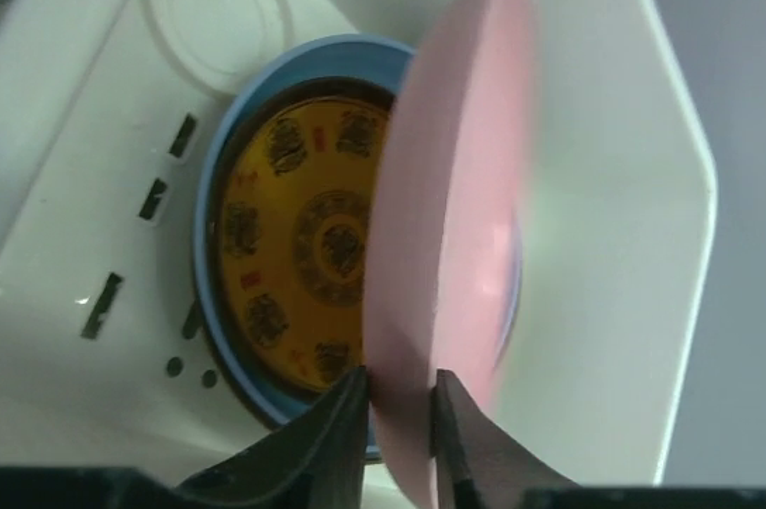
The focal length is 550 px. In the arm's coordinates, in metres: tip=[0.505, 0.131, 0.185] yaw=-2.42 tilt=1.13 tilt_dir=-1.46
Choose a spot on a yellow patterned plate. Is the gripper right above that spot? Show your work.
Yellow patterned plate: at (307, 241)
Going straight down, the gripper lands at: (402, 379)
Gap right in the picture: about 0.050 m (as if seen from straight overhead; perspective puts the point's pixel left of the landing spot)
Gap up in the picture: about 0.046 m
Picture right, in the arm's axes = (cos(yaw), sin(yaw)) = (cos(-2.42), sin(-2.42)) = (-0.751, -0.661)
Picture up, in the arm's axes = (-sin(yaw), cos(yaw)) = (0.661, -0.751)
Move = gap right * picture right + gap up * picture up = 0.050 * (-0.751, -0.661) + 0.046 * (0.661, -0.751) = (-0.007, -0.068) m
New position = tip + move = (0.505, 0.131) + (-0.007, -0.068) = (0.498, 0.063) m
Distance to move = sqrt((-0.007)^2 + (-0.068)^2) = 0.068 m
Lined up (within 0.02 m)? 0.068 >= 0.02, so no
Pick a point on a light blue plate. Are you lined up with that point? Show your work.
Light blue plate: at (206, 276)
Going straight down, the gripper lands at: (402, 379)
Gap right in the picture: about -0.002 m
Gap up in the picture: about 0.028 m
Picture right, in the arm's axes = (cos(yaw), sin(yaw)) = (cos(-2.42), sin(-2.42)) = (-0.751, -0.661)
Picture up, in the arm's axes = (-sin(yaw), cos(yaw)) = (0.661, -0.751)
Move = gap right * picture right + gap up * picture up = -0.002 * (-0.751, -0.661) + 0.028 * (0.661, -0.751) = (0.020, -0.020) m
New position = tip + move = (0.505, 0.131) + (0.020, -0.020) = (0.525, 0.111) m
Distance to move = sqrt(0.020^2 + (-0.020)^2) = 0.028 m
Lined up (within 0.02 m)? 0.028 >= 0.02, so no
